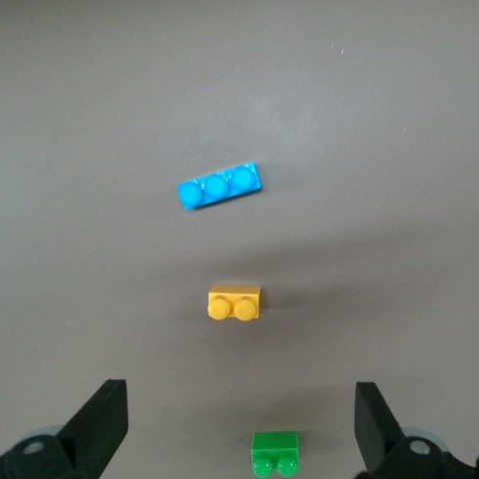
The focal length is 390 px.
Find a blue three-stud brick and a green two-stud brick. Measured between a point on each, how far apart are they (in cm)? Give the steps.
Blue three-stud brick: pixel (219, 188), depth ≈ 44.2 cm
Green two-stud brick: pixel (275, 454), depth ≈ 50.5 cm
Difference across the image ≈ 34.7 cm
Depth difference = 50.5 - 44.2 = 6.3 cm
Total distance = √(difference across the image² + depth difference²) = √(34.7² + 6.3²) = 35.3 cm
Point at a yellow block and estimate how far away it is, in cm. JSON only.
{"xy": [235, 302], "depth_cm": 47.6}
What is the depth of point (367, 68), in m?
0.459
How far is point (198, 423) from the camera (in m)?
0.544
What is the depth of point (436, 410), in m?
0.531
